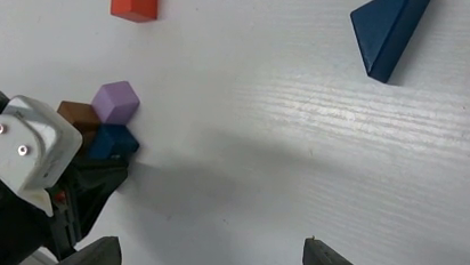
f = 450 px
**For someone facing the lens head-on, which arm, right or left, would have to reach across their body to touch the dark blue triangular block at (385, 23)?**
right

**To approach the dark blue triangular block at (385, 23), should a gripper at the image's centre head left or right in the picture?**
right

